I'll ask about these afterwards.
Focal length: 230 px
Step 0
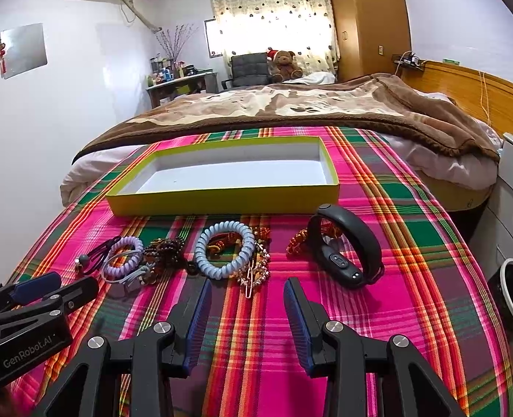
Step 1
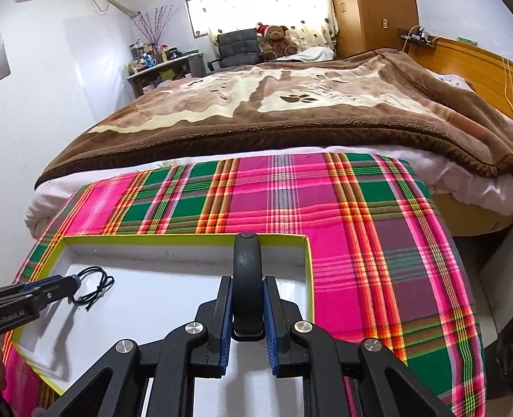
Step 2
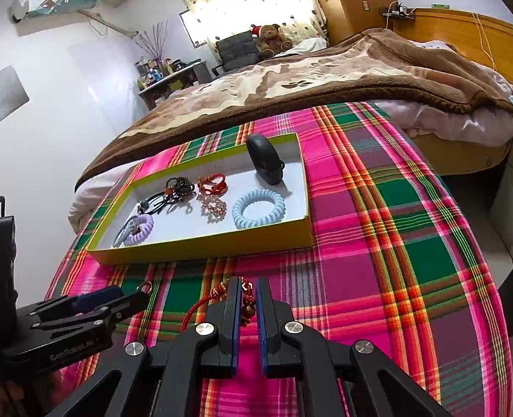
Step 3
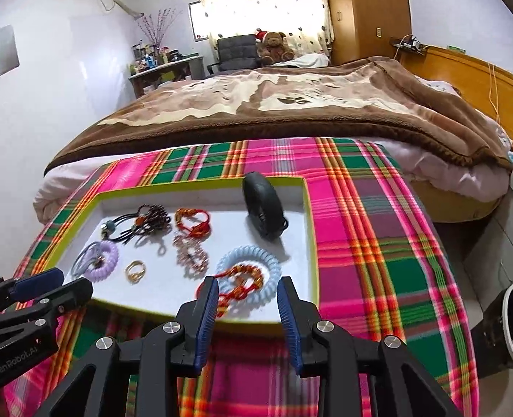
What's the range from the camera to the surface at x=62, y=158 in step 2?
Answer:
About 115.3 centimeters.
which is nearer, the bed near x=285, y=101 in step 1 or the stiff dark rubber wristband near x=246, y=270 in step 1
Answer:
The stiff dark rubber wristband.
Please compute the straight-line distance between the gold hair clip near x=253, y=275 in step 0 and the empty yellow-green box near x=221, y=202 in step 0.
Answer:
About 9.0 centimeters.
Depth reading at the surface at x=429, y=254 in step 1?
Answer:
About 15.4 centimeters.
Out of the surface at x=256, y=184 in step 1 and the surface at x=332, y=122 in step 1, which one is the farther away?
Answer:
The surface at x=332, y=122 in step 1.
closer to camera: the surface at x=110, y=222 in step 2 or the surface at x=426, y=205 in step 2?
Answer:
The surface at x=426, y=205 in step 2.
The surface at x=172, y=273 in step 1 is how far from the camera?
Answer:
About 18.1 centimeters.
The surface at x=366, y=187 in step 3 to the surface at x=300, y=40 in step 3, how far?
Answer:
About 251.2 centimeters.
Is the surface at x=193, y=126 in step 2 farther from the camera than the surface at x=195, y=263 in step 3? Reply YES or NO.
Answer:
YES.
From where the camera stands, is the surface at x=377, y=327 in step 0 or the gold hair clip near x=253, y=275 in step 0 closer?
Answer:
The surface at x=377, y=327 in step 0.
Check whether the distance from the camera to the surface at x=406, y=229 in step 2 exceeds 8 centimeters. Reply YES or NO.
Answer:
YES.
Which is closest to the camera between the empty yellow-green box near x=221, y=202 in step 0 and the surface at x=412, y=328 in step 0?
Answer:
The surface at x=412, y=328 in step 0.
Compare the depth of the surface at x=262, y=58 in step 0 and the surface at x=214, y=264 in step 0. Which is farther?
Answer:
The surface at x=262, y=58 in step 0.
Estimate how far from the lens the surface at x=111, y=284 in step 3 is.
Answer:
About 18.4 centimeters.
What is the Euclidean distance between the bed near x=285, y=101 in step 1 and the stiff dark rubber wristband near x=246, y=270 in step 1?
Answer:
About 72.3 centimeters.
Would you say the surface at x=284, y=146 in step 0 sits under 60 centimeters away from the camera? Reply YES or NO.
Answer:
YES.
